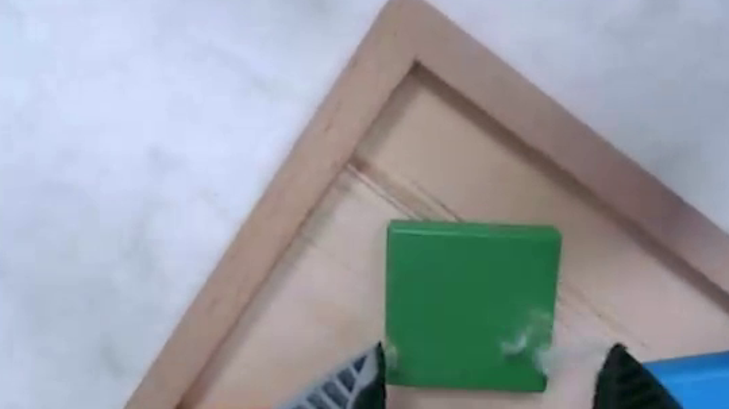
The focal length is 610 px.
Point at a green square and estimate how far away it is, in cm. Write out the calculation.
Position in the image: (470, 288)
Edges: (386, 302), (553, 309)
Span in pixels = sqrt((553 - 386)^2 + (309 - 302)^2) = 167 px
True span ≈ 3.6 cm
Distance = focal length * true span / span in pixels = 610 * 3.6 / 167 = 13.1 cm
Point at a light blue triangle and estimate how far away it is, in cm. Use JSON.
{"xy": [713, 385], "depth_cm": 13.8}
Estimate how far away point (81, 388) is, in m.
0.153
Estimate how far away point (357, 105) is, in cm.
12.8
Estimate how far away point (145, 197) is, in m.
0.138
